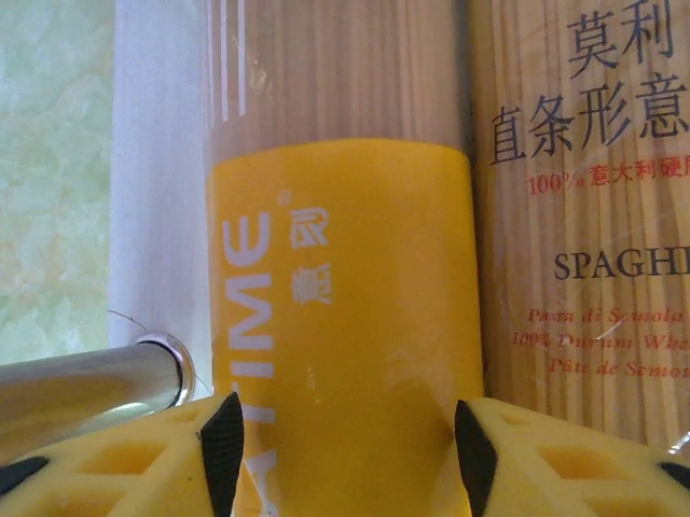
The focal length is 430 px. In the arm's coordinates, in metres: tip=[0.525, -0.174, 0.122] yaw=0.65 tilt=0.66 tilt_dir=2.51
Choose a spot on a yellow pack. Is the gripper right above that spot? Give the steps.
Yellow pack: pixel (345, 302)
Spot straight below the gripper: (349, 390)
Offset right in the picture ≈ 0.000 m
Offset up in the picture ≈ 0.019 m
Picture right, in the arm's axes = (cos(yaw), sin(yaw)) = (cos(0.65), sin(0.65)) = (0.796, 0.605)
Picture up, in the arm's axes = (-sin(yaw), cos(yaw)) = (-0.605, 0.796)
Move = offset right × picture right + offset up × picture up = 0.000 × (0.796, 0.605) + 0.019 × (-0.605, 0.796) = (-0.011, 0.015) m
New position = tip + move = (0.525, -0.174) + (-0.011, 0.015) = (0.514, -0.159) m
Distance to move = √((-0.011)² + 0.015²) = 0.019 m
Lined up (within 0.02 m)? 0.019 < 0.02, so yes
